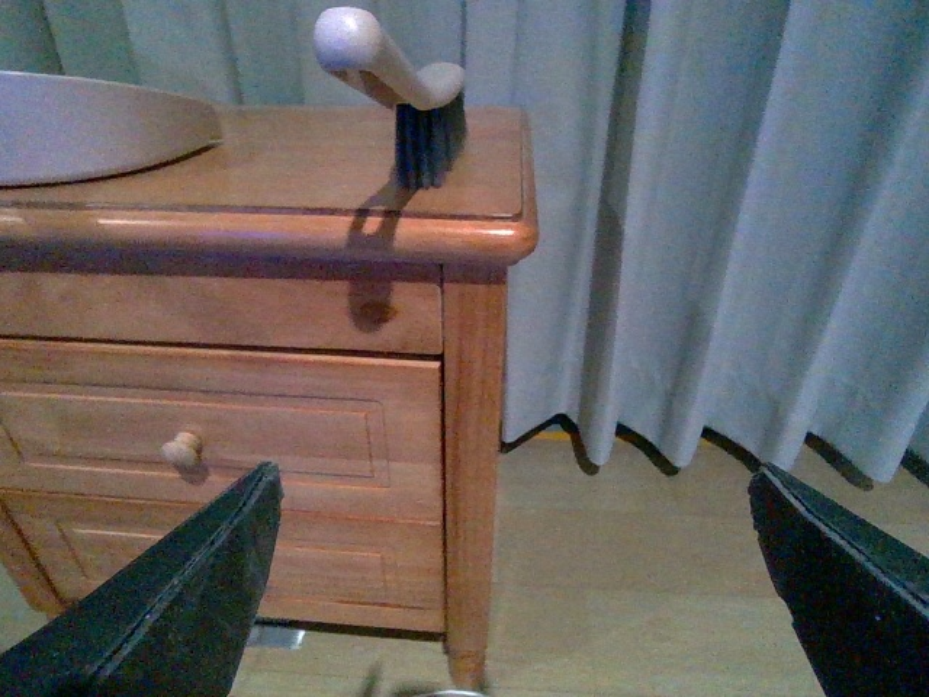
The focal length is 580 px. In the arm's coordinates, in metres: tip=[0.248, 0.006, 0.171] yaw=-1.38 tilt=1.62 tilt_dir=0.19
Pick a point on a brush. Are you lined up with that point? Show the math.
Brush: at (356, 51)
Where the gripper would land, going straight down: below the picture
Error right in the picture ≈ -0.048 m
Error up in the picture ≈ 0.164 m
Picture right, in the arm's axes = (cos(yaw), sin(yaw)) = (cos(-1.38), sin(-1.38)) = (0.190, -0.982)
Picture up, in the arm's axes = (-sin(yaw), cos(yaw)) = (0.982, 0.190)
Move = error right * picture right + error up * picture up = -0.048 * (0.190, -0.982) + 0.164 * (0.982, 0.190) = (0.152, 0.078) m
Goal = tip + move = (0.248, 0.006) + (0.152, 0.078) = (0.400, 0.084) m
Distance to move = sqrt(0.152^2 + 0.078^2) = 0.171 m
Lined up (within 0.02 m)? 0.171 >= 0.02, so no
